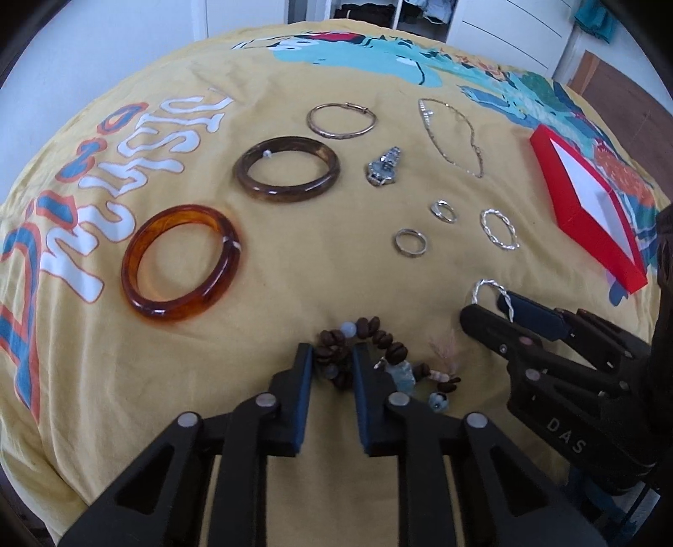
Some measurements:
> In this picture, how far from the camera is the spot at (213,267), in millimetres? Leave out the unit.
126
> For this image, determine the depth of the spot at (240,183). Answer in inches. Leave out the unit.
6.3
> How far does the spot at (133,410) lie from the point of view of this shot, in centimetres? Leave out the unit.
8.3
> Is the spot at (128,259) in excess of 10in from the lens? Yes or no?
No.
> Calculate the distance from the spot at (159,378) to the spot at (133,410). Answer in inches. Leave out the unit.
0.9
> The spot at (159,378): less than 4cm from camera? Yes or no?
No.
